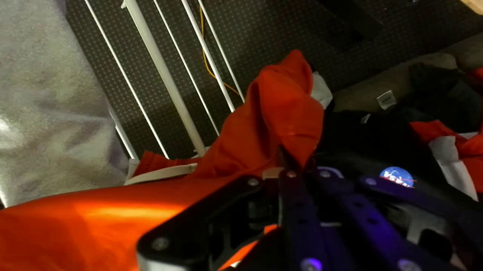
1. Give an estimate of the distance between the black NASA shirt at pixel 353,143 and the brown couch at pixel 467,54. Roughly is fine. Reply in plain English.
Approximately 522 millimeters.
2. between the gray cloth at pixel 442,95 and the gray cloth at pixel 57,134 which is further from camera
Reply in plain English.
I think the gray cloth at pixel 442,95.
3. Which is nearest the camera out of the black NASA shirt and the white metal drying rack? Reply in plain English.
Pretty sure it's the white metal drying rack.
